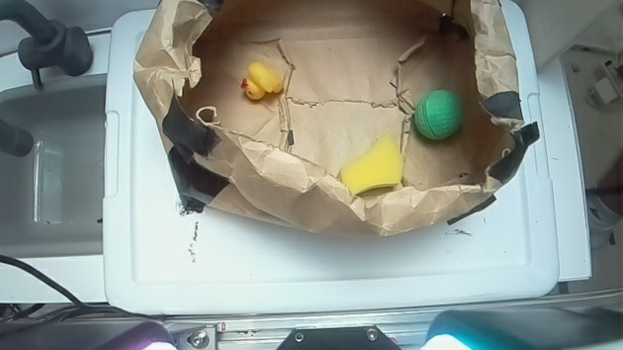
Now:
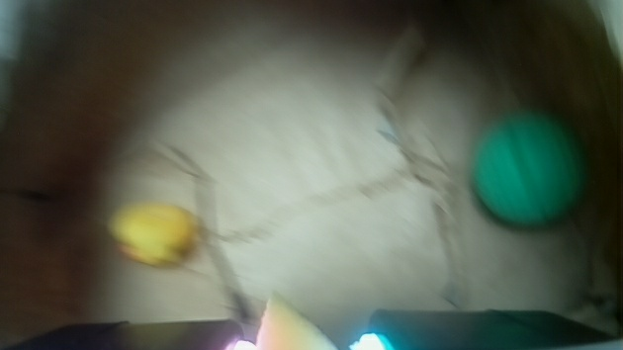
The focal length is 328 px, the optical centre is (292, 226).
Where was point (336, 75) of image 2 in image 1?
[380, 47]
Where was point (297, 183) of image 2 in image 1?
[341, 88]
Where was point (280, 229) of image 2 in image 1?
[324, 107]
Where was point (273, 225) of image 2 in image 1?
[321, 103]
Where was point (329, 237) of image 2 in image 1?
[347, 120]
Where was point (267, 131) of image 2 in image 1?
[336, 58]
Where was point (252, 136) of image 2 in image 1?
[327, 57]
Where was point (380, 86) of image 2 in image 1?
[398, 60]
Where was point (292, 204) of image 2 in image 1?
[335, 97]
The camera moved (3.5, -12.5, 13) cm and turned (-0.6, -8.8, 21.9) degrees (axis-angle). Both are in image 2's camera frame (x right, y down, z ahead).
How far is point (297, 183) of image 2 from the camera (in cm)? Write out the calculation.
In image 1: (341, 88)
Lens distortion: small
Without the rotation = (341, 88) rotated by (0.6, 8.8, -21.9) degrees = (335, 63)
Parallax in y = 63 - 183 = -120 px
Pixels from centre = 63 - 226 = -163 px
Depth = (focal length * move down - pixels from centre * move ahead) / parallax = (328 * (-12.5) - (-163) * 13) / (-120) = (-4100 - (-2119)) / (-120) = -1981 / (-120) = 16.5 cm
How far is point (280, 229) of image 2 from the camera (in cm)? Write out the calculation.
In image 1: (324, 107)
Lens distortion: small
Without the rotation = (324, 107) rotated by (0.6, 8.8, -21.9) degrees = (326, 88)
Parallax in y = 88 - 229 = -141 px
Pixels from centre = 88 - 226 = -138 px
Depth = (focal length * move down - pixels from centre * move ahead) / parallax = (328 * (-12.5) - (-138) * 13) / (-141) = (-4100 - (-1794)) / (-141) = -2306 / (-141) = 16.4 cm
